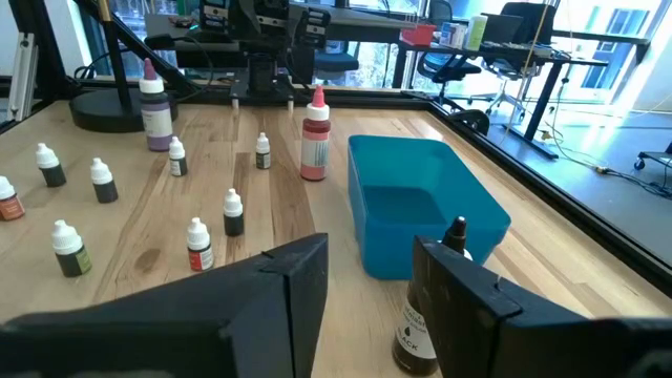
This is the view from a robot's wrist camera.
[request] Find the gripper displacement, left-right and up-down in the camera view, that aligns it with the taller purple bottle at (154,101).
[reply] Left: 0.256 metres / up: 0.009 metres.
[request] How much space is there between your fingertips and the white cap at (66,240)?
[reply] 0.268 metres.
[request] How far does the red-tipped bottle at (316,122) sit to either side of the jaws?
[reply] Left: 0.042 metres.
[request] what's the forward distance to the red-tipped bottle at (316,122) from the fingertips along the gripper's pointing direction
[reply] 0.314 metres.
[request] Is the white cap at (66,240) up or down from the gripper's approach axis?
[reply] Down.
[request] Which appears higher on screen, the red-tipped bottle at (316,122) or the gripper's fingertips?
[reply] The red-tipped bottle at (316,122).
